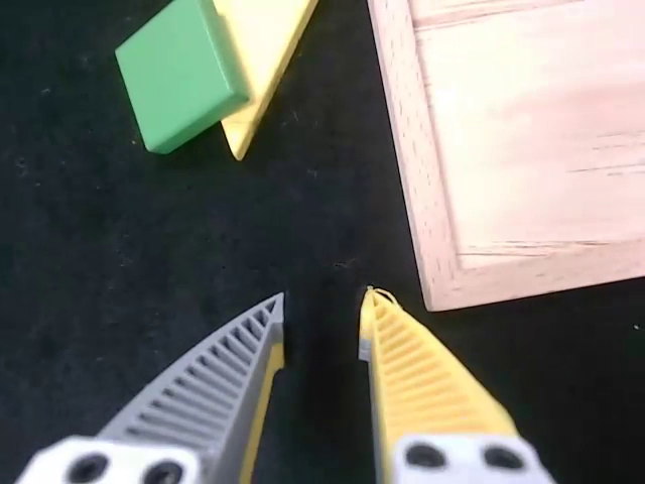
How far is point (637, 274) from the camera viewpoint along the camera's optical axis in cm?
12.5

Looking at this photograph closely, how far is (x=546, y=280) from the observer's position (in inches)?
4.99

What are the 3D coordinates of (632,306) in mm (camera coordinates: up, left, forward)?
(-19, -90, 129)

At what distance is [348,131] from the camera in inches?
5.52

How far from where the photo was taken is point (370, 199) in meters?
0.137

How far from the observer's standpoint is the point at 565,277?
126mm

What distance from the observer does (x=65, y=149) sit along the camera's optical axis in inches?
5.70

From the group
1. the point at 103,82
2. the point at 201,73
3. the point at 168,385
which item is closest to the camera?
the point at 168,385

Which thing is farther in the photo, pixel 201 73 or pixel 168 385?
pixel 201 73

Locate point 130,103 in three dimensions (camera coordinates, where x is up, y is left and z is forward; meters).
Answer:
(0.042, 0.057, 0.145)

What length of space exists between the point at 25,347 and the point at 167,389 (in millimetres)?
73

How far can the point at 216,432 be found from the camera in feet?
0.266

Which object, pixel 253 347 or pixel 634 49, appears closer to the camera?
pixel 253 347

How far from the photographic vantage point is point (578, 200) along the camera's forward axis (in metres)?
0.132

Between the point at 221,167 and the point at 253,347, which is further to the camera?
the point at 221,167

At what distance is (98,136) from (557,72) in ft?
0.464

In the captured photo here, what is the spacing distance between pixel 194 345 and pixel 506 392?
0.090 m

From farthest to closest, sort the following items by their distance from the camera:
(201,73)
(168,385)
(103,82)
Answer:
(103,82)
(201,73)
(168,385)

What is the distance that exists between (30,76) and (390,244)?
127 mm

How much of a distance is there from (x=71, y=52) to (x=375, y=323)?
0.422 feet

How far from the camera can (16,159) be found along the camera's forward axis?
14.6 cm

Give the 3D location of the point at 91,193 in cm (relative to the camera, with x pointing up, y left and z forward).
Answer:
(1.4, 6.8, 14.3)
